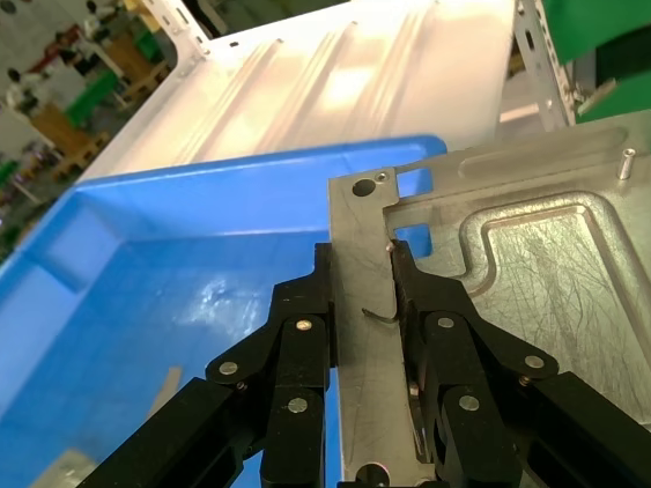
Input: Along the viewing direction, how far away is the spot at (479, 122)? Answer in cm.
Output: About 39.1 centimetres.
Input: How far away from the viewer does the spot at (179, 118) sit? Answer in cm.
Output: The camera is 62.1 centimetres from the spot at (179, 118).
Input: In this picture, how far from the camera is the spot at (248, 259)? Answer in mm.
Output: Depth: 387 millimetres.
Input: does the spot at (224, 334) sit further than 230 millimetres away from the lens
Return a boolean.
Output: True
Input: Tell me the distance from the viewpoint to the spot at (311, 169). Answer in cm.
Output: Maybe 32.8 centimetres.
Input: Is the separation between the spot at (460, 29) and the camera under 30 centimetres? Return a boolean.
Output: False
